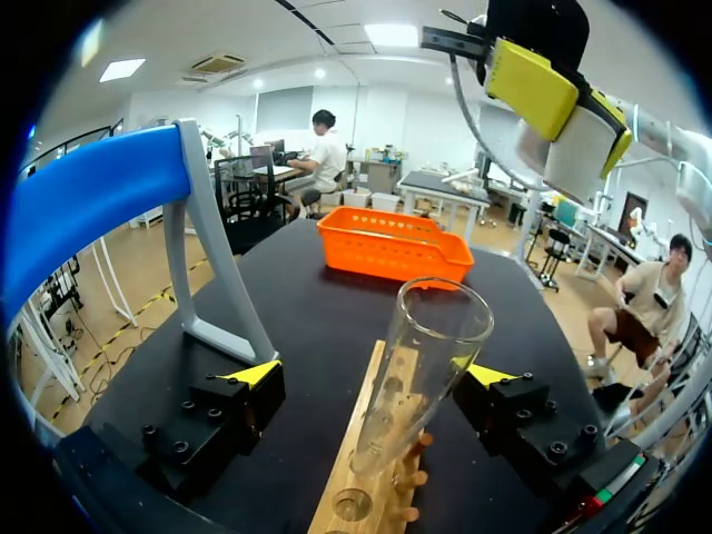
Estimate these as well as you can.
Distance between the orange basket at (x=392, y=248) and the spot at pixel (x=349, y=188) please
In centimetres, please. A rough figure will do.
I'd say 377 cm.

Give me the range from the camera to the spot at pixel (x=211, y=228). In centimetres, please. A rough figure will do.
The spot at pixel (x=211, y=228) sits about 17 cm away.

Estimate the distance from the camera to the orange basket at (x=392, y=248). In centimetres, please. A rough figure will do.
Looks like 40 cm.

Depth of the spot at pixel (x=480, y=215) from the viewer in centimetres? A rough figure will do.
It's 412 cm away.

